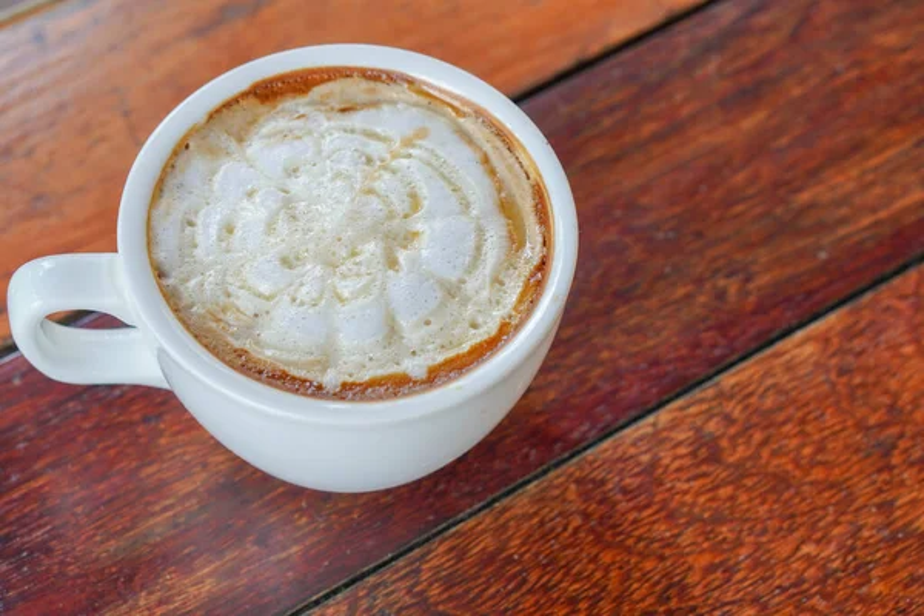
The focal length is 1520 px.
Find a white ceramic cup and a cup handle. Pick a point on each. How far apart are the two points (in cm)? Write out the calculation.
White ceramic cup: pixel (248, 401), depth: about 30.7 cm
Cup handle: pixel (71, 341), depth: about 33.7 cm
Gap in the image plane: about 4.5 cm
Depth gap = 33.7 - 30.7 = 3.0 cm
Straight-line distance = sqrt(gap in the image plane^2 + depth gap^2) = sqrt(4.5^2 + 3.0^2) = 5.4 cm
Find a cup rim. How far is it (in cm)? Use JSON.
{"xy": [294, 402], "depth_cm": 30.8}
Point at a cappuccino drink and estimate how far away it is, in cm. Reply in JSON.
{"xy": [348, 234], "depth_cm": 33.8}
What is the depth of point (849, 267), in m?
0.399
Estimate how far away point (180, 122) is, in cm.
34.3
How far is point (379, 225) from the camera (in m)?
0.340
